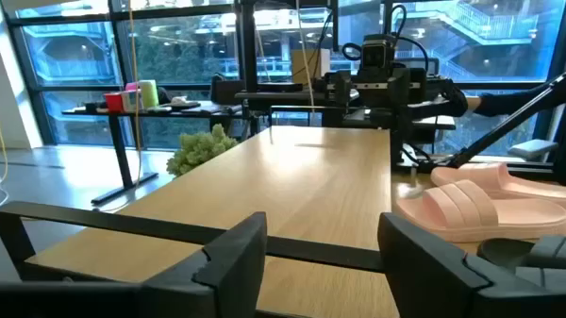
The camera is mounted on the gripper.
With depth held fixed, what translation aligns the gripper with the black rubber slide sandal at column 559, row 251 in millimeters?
270 millimeters to the right / 134 millimeters down
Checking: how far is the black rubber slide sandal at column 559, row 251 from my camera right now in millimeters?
323 millimeters
